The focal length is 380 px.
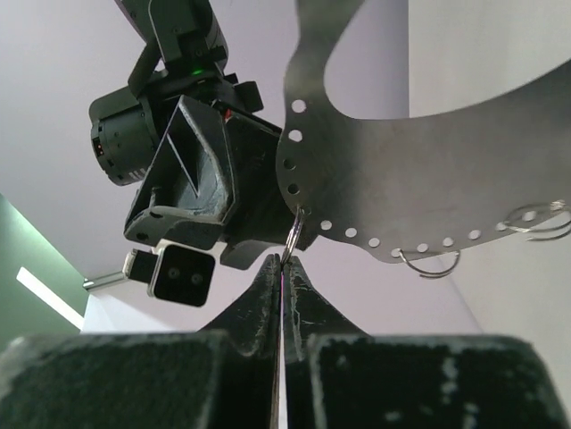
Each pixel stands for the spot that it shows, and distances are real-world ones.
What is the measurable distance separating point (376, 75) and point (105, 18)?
1.741ft

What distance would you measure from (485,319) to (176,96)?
678 millimetres

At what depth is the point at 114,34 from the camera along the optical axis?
0.690 metres

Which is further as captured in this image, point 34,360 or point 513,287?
point 513,287

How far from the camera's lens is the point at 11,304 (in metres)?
1.827

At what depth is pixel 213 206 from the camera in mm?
166

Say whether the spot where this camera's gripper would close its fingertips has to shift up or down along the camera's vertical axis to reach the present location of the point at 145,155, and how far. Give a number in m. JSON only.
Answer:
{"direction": "up", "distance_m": 0.064}

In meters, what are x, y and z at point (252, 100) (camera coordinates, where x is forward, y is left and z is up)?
(0.323, 0.028, 0.096)

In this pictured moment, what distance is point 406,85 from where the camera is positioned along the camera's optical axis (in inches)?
32.90

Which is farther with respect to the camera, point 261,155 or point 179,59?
point 179,59

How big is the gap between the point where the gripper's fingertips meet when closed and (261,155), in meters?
0.095

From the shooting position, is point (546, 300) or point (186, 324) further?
point (186, 324)

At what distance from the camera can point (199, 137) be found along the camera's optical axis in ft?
0.594

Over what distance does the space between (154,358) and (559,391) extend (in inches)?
26.54

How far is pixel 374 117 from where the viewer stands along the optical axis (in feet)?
2.886

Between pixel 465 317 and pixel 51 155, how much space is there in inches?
37.82

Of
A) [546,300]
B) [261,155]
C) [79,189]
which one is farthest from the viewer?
[79,189]

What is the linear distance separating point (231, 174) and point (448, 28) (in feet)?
1.779

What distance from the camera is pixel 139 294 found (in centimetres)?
103.0

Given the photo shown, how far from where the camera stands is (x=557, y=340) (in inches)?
19.73

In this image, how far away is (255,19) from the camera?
70.6cm

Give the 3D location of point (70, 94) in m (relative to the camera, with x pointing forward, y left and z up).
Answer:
(0.755, 0.425, 0.237)

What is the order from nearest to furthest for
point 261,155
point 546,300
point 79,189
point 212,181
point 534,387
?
point 534,387
point 212,181
point 261,155
point 546,300
point 79,189

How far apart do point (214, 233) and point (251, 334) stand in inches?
7.23

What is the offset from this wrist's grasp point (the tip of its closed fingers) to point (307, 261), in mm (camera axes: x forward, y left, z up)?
(844, -57, -103)

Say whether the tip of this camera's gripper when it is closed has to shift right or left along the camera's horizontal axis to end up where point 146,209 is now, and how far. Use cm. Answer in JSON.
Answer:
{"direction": "left", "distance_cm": 7.9}

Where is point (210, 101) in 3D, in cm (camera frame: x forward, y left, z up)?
(28.9, 5.7, 8.5)
